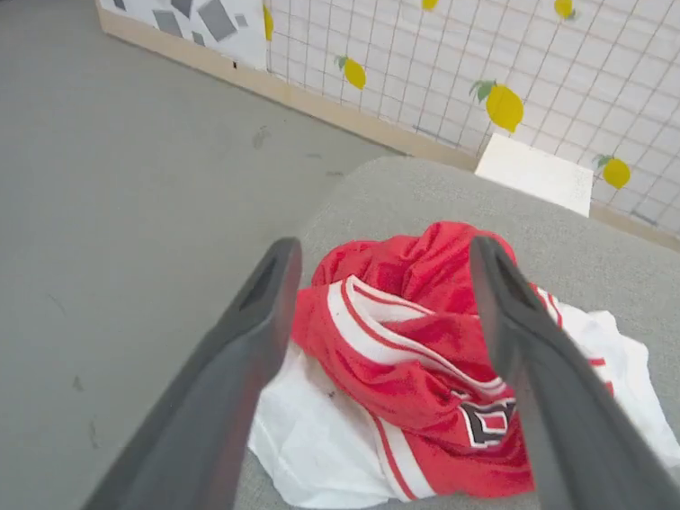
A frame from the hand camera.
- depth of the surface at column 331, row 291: 0.264 m
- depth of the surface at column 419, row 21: 0.825 m
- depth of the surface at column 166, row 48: 1.179 m
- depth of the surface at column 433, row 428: 0.233 m
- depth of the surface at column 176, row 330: 0.720 m
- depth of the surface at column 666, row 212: 0.850 m
